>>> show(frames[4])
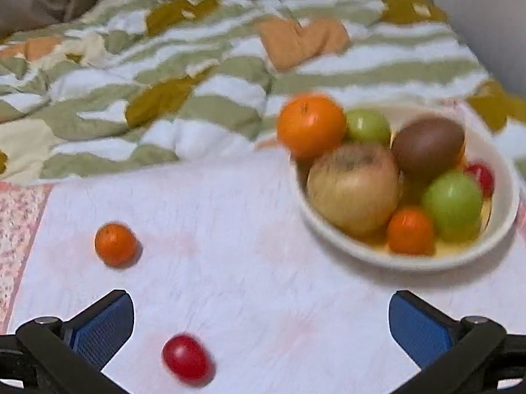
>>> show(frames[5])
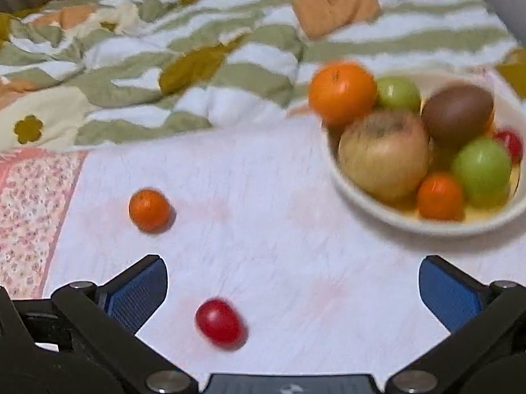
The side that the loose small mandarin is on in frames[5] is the left.
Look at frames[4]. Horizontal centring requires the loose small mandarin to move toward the right.
